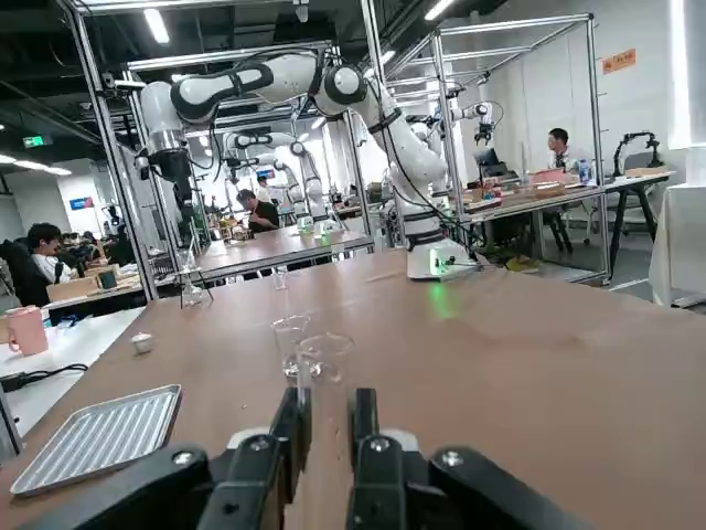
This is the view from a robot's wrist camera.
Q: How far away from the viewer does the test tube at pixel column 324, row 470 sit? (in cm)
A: 15.4 cm.
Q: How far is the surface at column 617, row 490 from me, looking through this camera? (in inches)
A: 15.9 in.
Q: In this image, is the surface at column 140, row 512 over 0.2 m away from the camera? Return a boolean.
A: False
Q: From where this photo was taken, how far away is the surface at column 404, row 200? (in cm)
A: 132.3 cm.
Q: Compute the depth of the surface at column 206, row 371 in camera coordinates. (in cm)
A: 90.9 cm.
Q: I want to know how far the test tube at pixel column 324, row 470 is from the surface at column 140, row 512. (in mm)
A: 74 mm.
